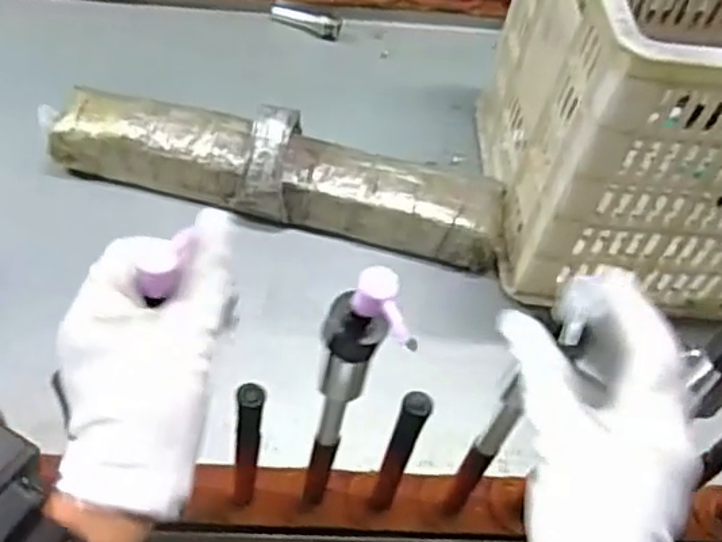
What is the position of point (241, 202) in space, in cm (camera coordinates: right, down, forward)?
(-11.1, -5.9, 71.6)

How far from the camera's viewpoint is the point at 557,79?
2.153ft

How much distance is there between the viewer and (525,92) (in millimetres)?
737

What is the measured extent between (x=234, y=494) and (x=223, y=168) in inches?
12.39

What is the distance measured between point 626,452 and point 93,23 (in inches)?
30.28

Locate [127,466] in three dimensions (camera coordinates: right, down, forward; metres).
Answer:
(-0.102, 0.086, 0.325)

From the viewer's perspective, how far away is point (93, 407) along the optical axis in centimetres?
33.0

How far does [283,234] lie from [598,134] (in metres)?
0.29

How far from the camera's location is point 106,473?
325mm

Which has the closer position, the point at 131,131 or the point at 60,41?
the point at 131,131

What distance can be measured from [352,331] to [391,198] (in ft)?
1.13

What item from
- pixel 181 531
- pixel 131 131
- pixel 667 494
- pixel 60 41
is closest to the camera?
pixel 667 494

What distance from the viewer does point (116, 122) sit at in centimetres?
70.1

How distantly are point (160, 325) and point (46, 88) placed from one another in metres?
0.62

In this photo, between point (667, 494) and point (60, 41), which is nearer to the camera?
point (667, 494)

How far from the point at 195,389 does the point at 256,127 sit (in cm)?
39.8

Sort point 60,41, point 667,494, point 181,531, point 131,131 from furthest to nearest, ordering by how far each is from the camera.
point 60,41 > point 131,131 > point 181,531 > point 667,494

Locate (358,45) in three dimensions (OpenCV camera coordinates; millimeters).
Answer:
(-7, -250, 929)

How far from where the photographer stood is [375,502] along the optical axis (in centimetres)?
53.2

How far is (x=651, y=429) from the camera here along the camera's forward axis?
0.34 metres

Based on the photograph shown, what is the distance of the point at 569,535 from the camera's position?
0.33m

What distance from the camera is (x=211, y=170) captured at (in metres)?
0.71
